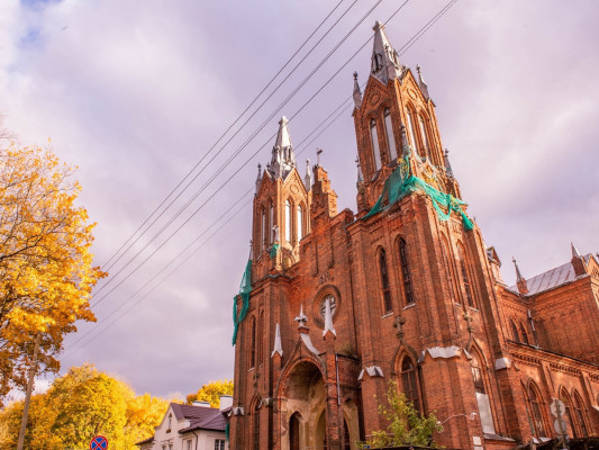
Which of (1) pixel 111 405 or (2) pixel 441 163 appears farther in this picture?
(1) pixel 111 405

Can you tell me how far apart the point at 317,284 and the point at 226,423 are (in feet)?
49.2

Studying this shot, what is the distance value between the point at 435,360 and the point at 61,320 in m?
13.8

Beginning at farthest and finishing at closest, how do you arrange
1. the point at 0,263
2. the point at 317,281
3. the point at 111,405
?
the point at 111,405 → the point at 317,281 → the point at 0,263

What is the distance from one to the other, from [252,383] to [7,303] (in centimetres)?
1839

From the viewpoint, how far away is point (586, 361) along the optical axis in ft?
107

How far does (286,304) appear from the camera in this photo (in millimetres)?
29691

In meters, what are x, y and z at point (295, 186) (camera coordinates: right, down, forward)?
(-0.36, -3.08, 37.60)

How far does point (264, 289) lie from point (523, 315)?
21212 mm

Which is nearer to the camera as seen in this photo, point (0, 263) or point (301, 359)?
point (0, 263)

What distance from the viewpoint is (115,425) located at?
3906 cm

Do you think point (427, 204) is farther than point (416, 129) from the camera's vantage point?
No

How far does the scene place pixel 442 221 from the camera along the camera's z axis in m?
23.4

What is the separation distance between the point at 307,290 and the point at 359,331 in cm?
604

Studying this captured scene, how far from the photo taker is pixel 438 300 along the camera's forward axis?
67.3 feet

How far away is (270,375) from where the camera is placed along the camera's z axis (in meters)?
27.3

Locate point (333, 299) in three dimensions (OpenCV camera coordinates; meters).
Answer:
(1.88, 4.18, 26.53)

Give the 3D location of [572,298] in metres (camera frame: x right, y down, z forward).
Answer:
(20.90, 5.64, 36.91)

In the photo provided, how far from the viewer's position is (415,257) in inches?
863

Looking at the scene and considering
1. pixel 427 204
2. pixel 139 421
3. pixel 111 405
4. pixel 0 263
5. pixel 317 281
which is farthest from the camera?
pixel 139 421

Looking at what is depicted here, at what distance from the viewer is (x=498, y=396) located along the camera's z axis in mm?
20248

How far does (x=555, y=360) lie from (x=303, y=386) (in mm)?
14321

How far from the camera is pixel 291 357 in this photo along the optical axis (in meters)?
24.2
